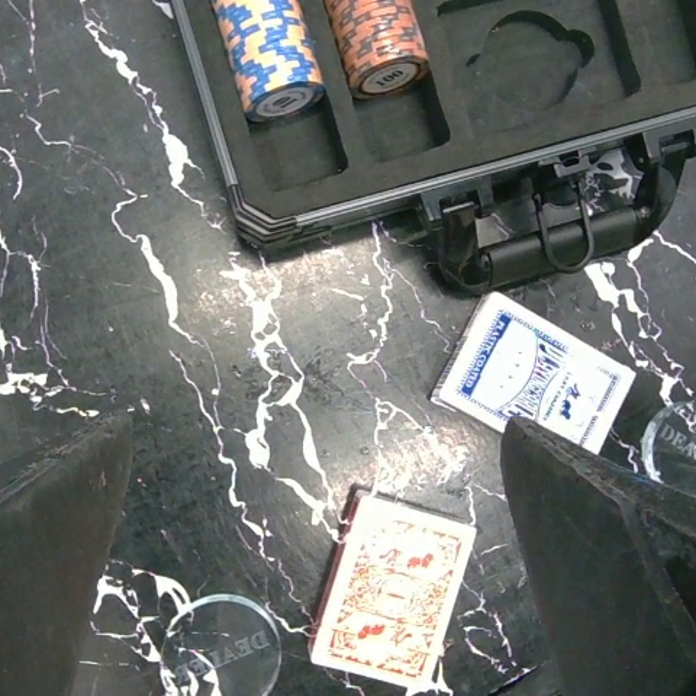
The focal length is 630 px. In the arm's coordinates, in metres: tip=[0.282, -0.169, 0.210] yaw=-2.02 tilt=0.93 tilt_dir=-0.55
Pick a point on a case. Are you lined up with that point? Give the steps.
Case: pixel (567, 80)
Spot straight below the gripper: (273, 403)
Error right in the image: about 0.152 m
Error up in the image: about 0.170 m
Image right, in the arm's axes = (cos(yaw), sin(yaw)) = (cos(-2.02), sin(-2.02)) = (-0.434, -0.901)
Image up, in the arm's axes = (-sin(yaw), cos(yaw)) = (0.901, -0.434)
Move = error right * image right + error up * image up = 0.152 * (-0.434, -0.901) + 0.170 * (0.901, -0.434) = (0.087, -0.211) m
Target = tip + move = (0.282, -0.169) + (0.087, -0.211) = (0.369, -0.380) m
Length of the move = sqrt(0.087^2 + (-0.211)^2) = 0.228 m
Lined up (within 0.02 m)? 0.228 >= 0.02, so no
